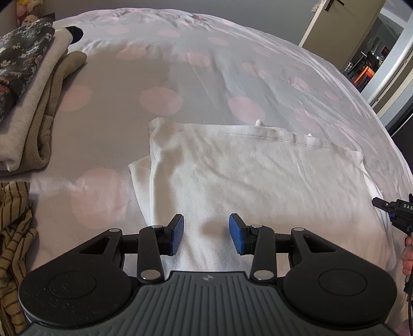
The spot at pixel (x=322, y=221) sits 9.1 inches from the camera.
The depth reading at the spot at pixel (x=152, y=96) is 11.3 inches.
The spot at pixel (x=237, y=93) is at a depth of 13.7 inches.
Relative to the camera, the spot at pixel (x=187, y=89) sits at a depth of 12.5 inches.
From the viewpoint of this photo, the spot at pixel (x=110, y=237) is 3.3 inches away.
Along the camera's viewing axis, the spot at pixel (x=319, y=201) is 9.8 inches out.
